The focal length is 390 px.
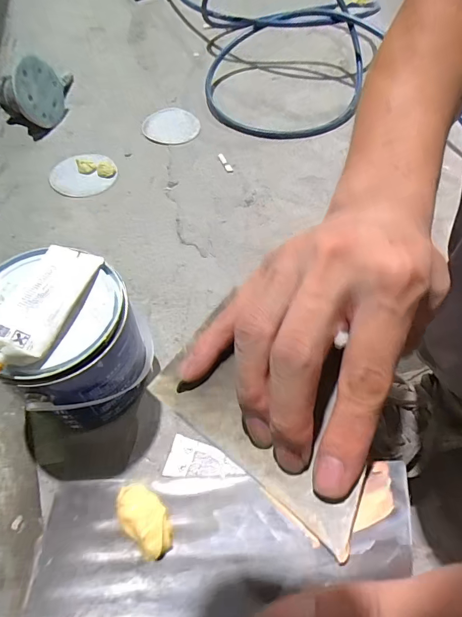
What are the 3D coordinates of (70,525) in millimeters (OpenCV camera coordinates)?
(-62, 83, 152)

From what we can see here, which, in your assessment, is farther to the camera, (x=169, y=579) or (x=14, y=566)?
(x=14, y=566)

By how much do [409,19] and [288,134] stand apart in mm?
527

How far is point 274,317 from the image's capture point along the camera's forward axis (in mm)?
163

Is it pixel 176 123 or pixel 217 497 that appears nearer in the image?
pixel 217 497

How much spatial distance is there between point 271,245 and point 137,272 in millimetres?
218

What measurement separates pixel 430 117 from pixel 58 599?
299 millimetres

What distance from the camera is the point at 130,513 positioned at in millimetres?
152

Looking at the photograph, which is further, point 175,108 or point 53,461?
point 175,108

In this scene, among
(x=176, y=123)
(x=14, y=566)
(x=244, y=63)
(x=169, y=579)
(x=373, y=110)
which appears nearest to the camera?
(x=169, y=579)

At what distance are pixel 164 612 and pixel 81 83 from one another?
982 millimetres

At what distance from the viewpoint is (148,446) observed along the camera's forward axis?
0.463 metres

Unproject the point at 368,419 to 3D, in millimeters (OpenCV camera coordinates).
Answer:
(54, 43, 153)

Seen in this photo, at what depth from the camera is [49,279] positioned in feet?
1.235

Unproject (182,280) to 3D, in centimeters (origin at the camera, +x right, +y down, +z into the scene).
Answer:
(-7.3, -4.2, 59.6)

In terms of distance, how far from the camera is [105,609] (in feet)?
0.434

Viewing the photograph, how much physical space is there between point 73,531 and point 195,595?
0.052m

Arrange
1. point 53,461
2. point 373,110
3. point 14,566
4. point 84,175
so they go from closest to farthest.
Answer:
point 373,110, point 14,566, point 53,461, point 84,175

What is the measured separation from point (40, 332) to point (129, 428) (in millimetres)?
180

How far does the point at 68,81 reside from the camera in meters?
0.826

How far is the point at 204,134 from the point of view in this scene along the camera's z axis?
0.793m

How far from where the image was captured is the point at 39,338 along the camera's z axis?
343mm

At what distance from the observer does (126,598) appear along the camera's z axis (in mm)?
135
